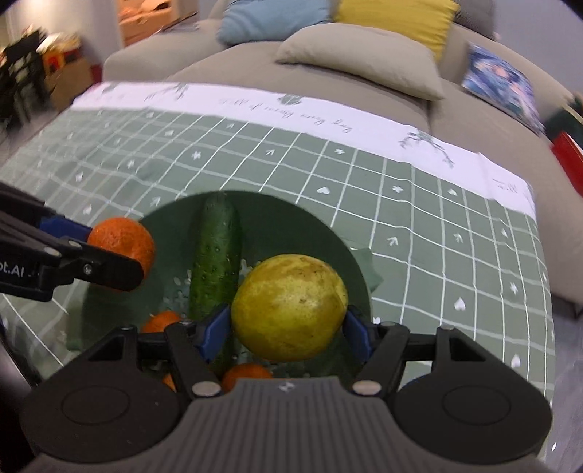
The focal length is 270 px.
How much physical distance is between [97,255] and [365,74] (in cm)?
68.1

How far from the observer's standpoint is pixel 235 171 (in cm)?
35.3

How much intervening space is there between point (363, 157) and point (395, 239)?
0.525 ft

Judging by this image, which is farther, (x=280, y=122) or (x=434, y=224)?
(x=280, y=122)

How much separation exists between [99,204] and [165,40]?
0.782 metres

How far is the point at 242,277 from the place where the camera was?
222 millimetres

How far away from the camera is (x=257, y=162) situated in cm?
36.7

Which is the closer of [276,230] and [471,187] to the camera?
[276,230]

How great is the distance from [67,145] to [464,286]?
72.9 centimetres

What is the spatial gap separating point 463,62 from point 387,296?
3.574 feet

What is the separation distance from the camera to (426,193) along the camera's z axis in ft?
1.168

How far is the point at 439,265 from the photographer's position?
0.281 metres

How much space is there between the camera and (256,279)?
0.129 meters

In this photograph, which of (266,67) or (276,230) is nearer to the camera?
(276,230)

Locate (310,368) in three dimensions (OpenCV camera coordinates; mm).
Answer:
(17, 100, 202)

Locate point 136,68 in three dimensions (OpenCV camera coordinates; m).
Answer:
(-0.479, -0.552, 0.626)

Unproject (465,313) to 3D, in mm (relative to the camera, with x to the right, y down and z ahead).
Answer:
(193, 76, 246)

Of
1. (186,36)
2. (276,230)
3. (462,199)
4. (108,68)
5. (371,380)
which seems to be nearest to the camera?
(371,380)

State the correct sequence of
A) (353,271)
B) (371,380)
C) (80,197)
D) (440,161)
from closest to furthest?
(371,380) → (353,271) → (80,197) → (440,161)

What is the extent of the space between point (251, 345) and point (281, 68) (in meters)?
0.700

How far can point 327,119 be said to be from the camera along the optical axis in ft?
1.506

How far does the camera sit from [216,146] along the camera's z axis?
38.9cm

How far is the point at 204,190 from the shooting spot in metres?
0.330
